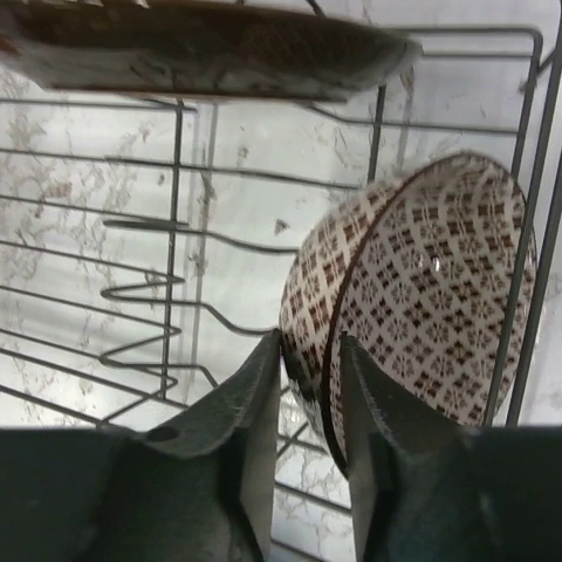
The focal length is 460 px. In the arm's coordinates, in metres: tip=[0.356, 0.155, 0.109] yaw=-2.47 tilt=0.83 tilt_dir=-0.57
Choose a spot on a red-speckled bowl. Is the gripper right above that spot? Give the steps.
Red-speckled bowl: at (437, 294)
Going straight down, the gripper lands at: (311, 346)
Error right in the picture ≈ 0.033 m
Error up in the picture ≈ 0.009 m
Picture right, in the arm's axes = (cos(yaw), sin(yaw)) = (cos(-2.47), sin(-2.47)) = (-0.783, -0.622)
Picture up, in the arm's axes = (-sin(yaw), cos(yaw)) = (0.622, -0.783)
Move = error right × picture right + error up × picture up = 0.033 × (-0.783, -0.622) + 0.009 × (0.622, -0.783) = (-0.020, -0.028) m
Goal = tip + move = (0.356, 0.155) + (-0.020, -0.028) = (0.336, 0.127) m
Distance to move = √((-0.020)² + (-0.028)²) = 0.034 m
Lined up (within 0.02 m)? 0.034 ≥ 0.02, so no
